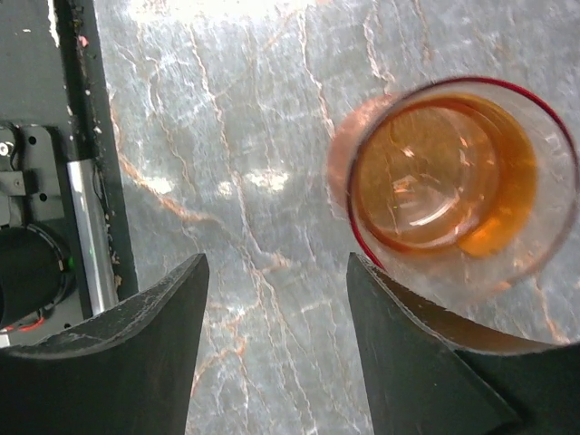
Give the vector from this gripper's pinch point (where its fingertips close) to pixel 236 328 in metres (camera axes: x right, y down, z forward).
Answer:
(-0.034, 0.064, 0.138)

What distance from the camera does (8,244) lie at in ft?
0.812

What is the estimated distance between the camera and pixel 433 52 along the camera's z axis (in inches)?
9.29

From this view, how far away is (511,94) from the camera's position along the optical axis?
0.235m

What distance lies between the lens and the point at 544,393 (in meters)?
0.044

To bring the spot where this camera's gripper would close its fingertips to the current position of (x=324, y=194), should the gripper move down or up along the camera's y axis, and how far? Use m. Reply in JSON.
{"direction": "up", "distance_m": 0.033}

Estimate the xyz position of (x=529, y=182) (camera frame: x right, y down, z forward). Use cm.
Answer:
(14.6, -2.1, 24.0)

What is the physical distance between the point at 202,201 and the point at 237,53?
100 mm

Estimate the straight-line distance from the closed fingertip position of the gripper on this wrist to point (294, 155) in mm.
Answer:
124

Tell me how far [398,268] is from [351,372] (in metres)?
0.085

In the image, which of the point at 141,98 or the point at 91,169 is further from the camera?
the point at 91,169

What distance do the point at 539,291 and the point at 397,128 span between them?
0.142 m

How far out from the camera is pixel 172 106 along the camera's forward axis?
10.29 inches

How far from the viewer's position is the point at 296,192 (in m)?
0.263

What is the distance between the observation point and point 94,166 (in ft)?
0.946

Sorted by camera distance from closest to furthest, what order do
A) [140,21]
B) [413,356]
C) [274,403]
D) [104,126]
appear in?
[413,356] → [140,21] → [104,126] → [274,403]

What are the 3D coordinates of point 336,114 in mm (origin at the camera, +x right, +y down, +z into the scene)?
(29, -66, 250)

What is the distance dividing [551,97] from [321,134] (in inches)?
5.42

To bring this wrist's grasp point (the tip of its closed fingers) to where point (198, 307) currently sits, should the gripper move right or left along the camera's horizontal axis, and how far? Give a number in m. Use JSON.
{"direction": "left", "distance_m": 0.025}

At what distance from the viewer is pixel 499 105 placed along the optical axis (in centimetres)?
23.7

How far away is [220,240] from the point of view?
0.276 meters

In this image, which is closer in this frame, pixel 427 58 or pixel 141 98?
pixel 427 58

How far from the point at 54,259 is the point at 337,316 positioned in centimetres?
20.4

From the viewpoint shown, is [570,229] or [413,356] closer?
[413,356]

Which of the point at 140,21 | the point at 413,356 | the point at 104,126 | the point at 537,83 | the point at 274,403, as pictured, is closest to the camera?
the point at 413,356

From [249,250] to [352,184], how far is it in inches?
3.34

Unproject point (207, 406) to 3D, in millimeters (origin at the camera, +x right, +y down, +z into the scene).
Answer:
(-65, 149, 304)
